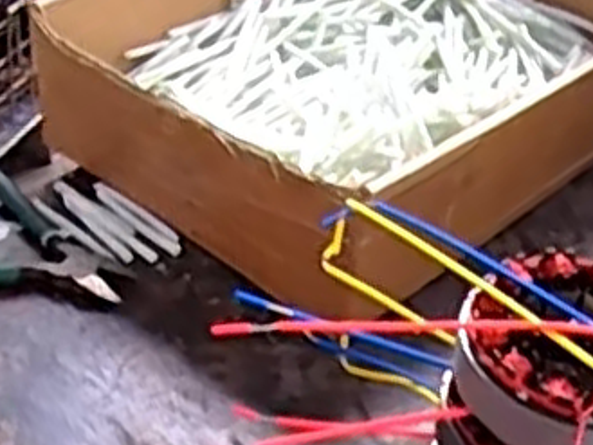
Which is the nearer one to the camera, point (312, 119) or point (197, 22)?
point (312, 119)

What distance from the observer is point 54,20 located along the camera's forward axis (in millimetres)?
621

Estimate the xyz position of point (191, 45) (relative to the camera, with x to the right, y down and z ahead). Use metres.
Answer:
(-0.063, -0.107, 0.697)

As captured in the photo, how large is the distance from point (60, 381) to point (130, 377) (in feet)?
0.10

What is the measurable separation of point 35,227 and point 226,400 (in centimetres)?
15.3

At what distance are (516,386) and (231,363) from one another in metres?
0.18

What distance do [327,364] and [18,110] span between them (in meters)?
1.02

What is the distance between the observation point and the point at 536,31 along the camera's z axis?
72.2 centimetres

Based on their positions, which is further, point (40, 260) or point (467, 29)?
point (467, 29)

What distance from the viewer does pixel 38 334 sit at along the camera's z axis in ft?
1.81

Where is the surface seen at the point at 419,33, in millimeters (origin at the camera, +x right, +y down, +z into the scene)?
(76, -117, 710)

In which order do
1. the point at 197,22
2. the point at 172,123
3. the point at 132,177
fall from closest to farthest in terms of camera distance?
the point at 172,123
the point at 132,177
the point at 197,22

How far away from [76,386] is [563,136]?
0.29 meters

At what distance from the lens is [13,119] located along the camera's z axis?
1.48 m

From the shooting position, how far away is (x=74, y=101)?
63.2 cm

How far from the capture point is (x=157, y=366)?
540 mm

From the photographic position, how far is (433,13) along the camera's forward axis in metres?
0.74

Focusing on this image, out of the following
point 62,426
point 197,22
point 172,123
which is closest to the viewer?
point 62,426

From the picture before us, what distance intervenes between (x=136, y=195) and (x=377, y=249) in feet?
0.54

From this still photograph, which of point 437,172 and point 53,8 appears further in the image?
point 53,8

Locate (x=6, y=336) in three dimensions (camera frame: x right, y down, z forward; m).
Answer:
(-0.138, 0.054, 0.553)

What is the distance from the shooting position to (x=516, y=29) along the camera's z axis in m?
0.71

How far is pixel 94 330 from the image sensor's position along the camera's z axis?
55.6cm
